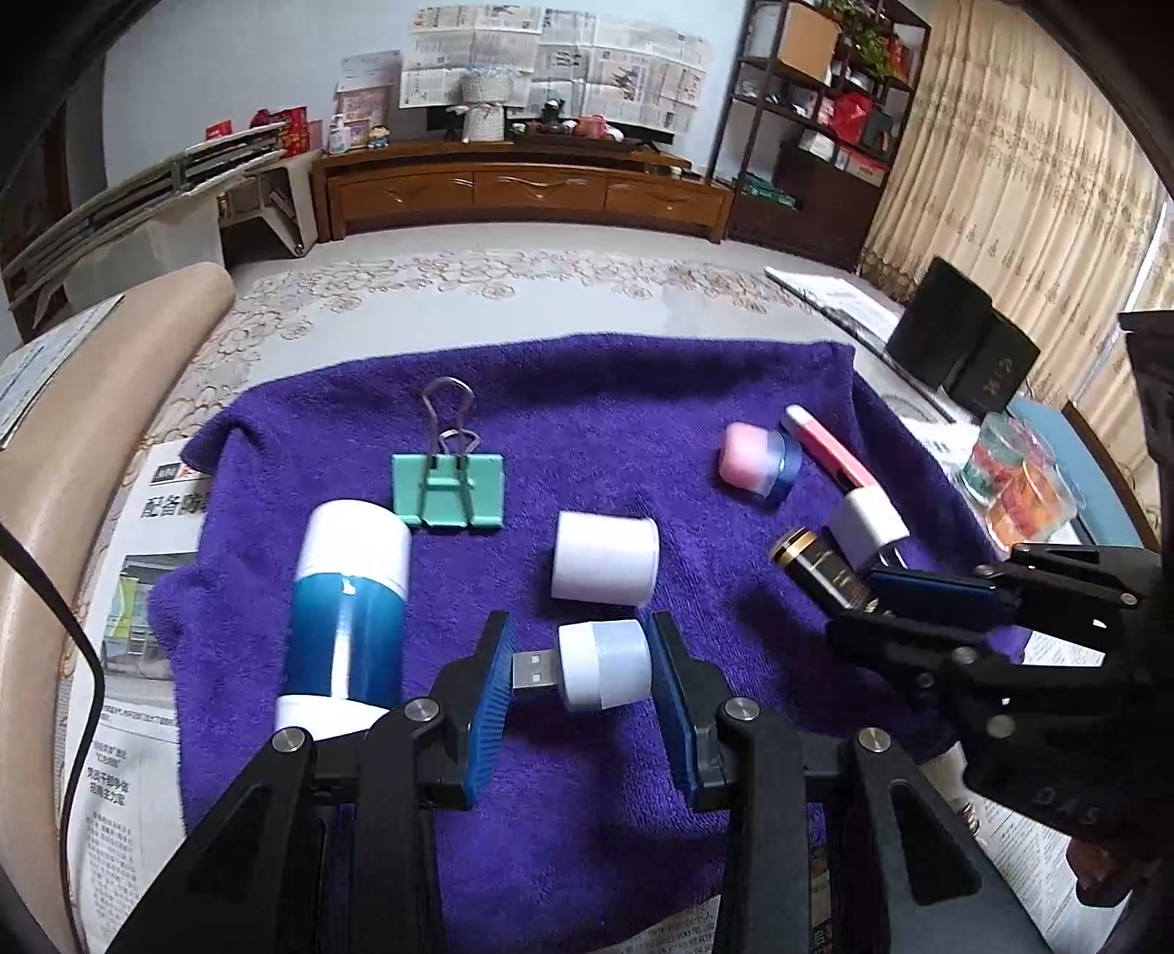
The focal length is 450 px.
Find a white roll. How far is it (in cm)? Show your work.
Position in the image: (605, 558)
Edge pixels: (555, 553), (658, 564)
Span in pixels = sqrt((658 - 555)^2 + (564 - 553)^2) = 104 px
Real span: about 3.1 cm
Distance = focal length * real span / span in pixels = 450 * 3.1 / 104 = 13.4 cm
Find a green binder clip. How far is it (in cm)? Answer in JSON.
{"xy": [438, 488], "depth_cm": 15.5}
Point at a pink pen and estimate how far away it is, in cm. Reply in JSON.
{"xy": [808, 432], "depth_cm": 21.2}
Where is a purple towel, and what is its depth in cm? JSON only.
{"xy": [580, 846], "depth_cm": 9.9}
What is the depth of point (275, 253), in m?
1.319
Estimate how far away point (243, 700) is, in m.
0.094
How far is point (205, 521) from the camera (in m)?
0.111
